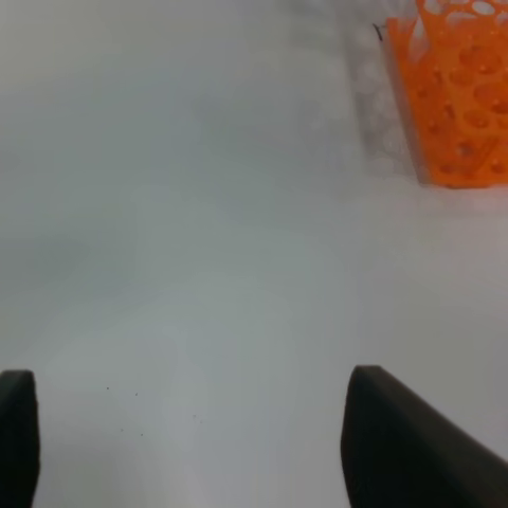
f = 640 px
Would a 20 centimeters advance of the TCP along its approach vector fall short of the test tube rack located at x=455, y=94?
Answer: yes
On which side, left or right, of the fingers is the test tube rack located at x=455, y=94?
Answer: right
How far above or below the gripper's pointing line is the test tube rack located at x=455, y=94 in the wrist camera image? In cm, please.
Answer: 1.6 up
